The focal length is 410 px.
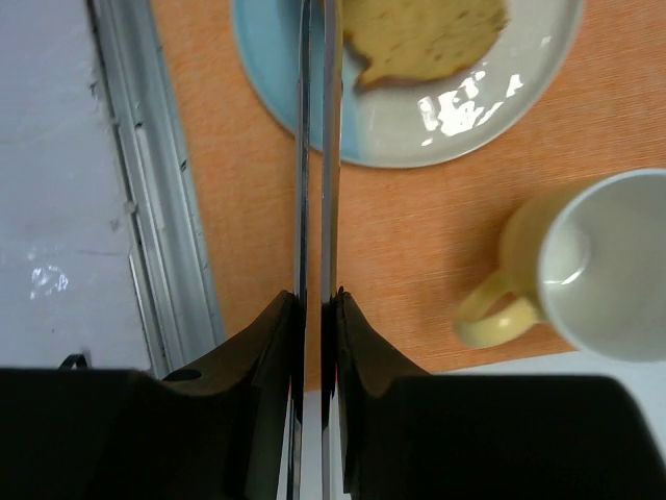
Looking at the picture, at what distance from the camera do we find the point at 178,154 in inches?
11.46

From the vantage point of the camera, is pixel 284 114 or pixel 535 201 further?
pixel 284 114

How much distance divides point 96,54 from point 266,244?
184 millimetres

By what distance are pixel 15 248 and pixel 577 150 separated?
0.41 metres

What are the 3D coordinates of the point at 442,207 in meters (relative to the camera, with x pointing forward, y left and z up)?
(0.263, -0.071, 0.031)

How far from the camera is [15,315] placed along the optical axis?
0.32 metres

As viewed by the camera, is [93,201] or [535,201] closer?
[535,201]

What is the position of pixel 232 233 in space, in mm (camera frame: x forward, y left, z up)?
(279, 69, 15)

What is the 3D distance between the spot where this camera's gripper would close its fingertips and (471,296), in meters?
0.11

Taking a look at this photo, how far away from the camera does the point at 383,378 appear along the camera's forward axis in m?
0.07

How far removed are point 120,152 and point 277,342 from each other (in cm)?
26.1

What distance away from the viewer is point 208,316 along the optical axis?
30.0cm

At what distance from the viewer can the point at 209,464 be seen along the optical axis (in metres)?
0.05

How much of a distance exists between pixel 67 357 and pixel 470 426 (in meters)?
0.35

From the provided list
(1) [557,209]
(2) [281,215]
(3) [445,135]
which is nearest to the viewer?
(1) [557,209]

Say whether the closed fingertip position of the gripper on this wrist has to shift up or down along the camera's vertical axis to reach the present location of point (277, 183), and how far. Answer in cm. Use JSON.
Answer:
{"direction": "up", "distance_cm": 6.5}

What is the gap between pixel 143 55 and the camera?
0.934ft

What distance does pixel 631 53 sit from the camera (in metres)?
0.24

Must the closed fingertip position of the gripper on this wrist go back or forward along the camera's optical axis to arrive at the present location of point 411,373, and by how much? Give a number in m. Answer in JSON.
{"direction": "back", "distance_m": 0.075}

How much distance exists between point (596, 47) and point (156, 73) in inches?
11.26

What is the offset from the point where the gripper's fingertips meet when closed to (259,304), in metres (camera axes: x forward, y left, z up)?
(0.133, 0.045, -0.017)

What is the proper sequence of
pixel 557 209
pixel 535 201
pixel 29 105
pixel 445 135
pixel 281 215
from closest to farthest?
pixel 557 209, pixel 535 201, pixel 445 135, pixel 281 215, pixel 29 105

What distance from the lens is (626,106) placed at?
0.24m

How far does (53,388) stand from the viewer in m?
0.03

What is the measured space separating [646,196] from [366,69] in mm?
165

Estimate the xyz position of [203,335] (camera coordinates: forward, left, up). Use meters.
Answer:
(0.302, 0.096, -0.059)

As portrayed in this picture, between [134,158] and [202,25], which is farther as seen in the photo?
[134,158]
